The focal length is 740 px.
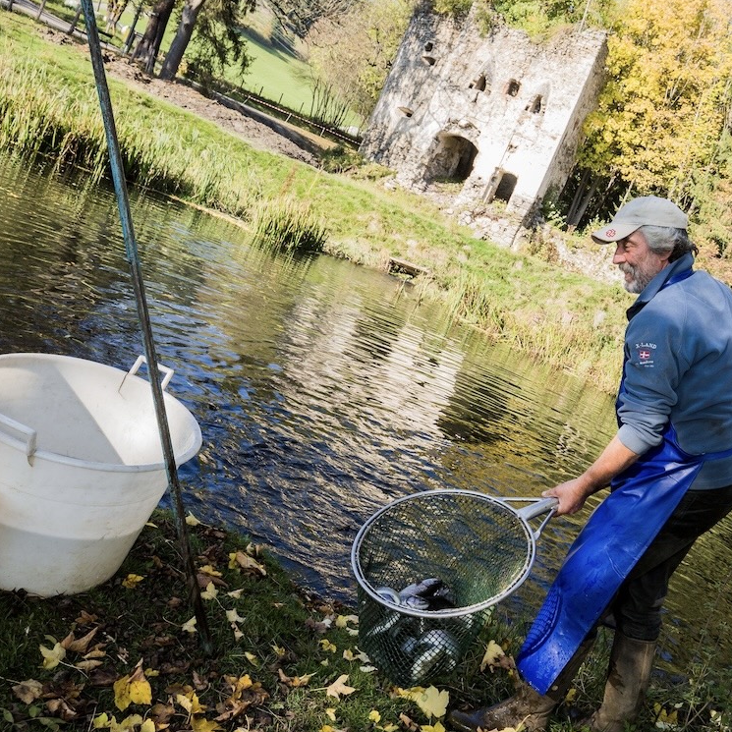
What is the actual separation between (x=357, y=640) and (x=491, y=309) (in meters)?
18.6

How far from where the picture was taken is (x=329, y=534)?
5981 millimetres

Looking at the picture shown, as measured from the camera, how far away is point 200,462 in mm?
6245

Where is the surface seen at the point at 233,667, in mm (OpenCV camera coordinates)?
(-620, 1398, 3502)

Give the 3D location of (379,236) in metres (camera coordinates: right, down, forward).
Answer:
(0.53, -5.13, 29.03)

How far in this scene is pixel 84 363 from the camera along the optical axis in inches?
156

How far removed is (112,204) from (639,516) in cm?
1479

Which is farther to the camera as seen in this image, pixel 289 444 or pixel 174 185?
pixel 174 185

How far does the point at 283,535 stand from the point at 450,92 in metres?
38.3

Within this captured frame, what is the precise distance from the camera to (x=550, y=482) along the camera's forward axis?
9592 mm

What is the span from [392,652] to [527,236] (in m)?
33.6

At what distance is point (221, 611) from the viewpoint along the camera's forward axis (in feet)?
12.6

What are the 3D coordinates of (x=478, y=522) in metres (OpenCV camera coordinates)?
(0.60, 0.83, 4.04)

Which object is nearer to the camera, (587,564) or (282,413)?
(587,564)

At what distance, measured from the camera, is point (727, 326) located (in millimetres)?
3371

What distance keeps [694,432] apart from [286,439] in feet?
15.6

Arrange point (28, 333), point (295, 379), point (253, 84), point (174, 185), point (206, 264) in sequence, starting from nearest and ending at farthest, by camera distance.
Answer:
point (28, 333) → point (295, 379) → point (206, 264) → point (174, 185) → point (253, 84)

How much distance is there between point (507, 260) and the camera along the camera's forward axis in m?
32.3

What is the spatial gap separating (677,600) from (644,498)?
16.2 ft

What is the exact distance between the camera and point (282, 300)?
14224mm

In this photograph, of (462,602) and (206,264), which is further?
(206,264)

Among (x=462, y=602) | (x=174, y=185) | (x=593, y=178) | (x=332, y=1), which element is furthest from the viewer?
(x=593, y=178)

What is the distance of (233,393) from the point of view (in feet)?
27.0
